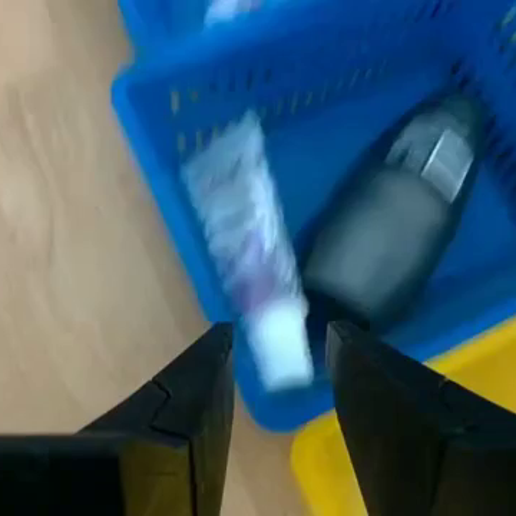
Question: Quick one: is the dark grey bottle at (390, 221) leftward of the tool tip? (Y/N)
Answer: N

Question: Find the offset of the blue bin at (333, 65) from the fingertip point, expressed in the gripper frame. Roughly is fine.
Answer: 3 centimetres to the right, 6 centimetres up and 9 centimetres forward

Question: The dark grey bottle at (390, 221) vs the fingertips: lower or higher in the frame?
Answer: higher

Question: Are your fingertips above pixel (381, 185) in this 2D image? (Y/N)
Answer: N

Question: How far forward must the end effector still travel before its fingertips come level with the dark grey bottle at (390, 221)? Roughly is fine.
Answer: approx. 5 centimetres

